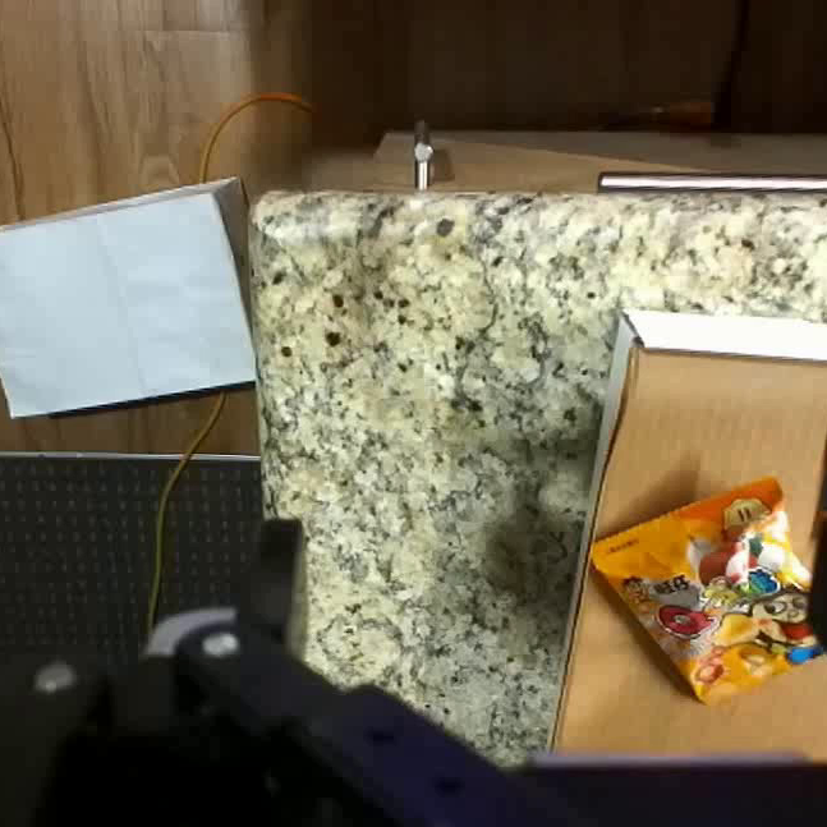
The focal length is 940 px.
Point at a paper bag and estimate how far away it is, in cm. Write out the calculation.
Position in the image: (110, 301)
Opposite edges: (94, 206), (131, 406)
Span in the image = √((131 - 94)² + (406 - 206)²) = 203 px
Physical span ≈ 26.6 cm
Depth = focal length · physical span / span in the image = 940 · 26.6 / 203 = 123.2 cm
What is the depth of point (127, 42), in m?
1.175
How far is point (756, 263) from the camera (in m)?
0.392
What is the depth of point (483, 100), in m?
1.185
